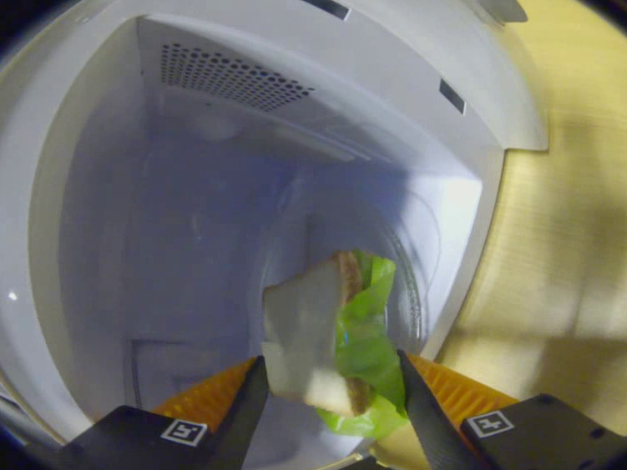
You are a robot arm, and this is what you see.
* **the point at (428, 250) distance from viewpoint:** 15.8 cm
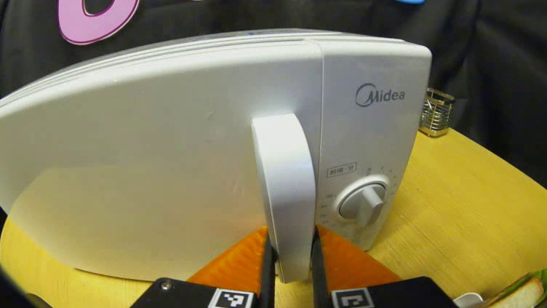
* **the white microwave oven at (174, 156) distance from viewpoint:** 9.8 cm
